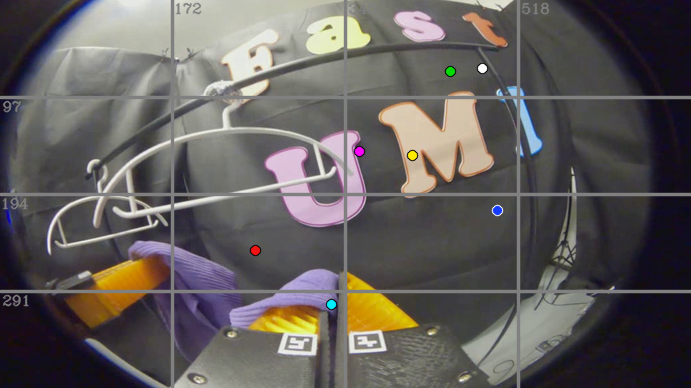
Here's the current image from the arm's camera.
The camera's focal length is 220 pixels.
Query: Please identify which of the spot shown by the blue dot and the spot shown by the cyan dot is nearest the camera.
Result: spot shown by the cyan dot
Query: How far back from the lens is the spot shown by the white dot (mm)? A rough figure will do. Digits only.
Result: 530
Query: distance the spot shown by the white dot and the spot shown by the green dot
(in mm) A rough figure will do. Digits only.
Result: 156
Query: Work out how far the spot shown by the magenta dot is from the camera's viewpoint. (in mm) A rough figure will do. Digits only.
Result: 599
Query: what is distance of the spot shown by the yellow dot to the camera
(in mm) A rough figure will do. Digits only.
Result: 573
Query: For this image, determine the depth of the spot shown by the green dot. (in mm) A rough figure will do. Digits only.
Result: 543
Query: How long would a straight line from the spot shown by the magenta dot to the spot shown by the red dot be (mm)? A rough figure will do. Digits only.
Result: 489
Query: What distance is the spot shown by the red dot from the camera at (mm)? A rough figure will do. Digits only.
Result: 644
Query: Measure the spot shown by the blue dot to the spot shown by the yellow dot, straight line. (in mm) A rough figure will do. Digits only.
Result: 374
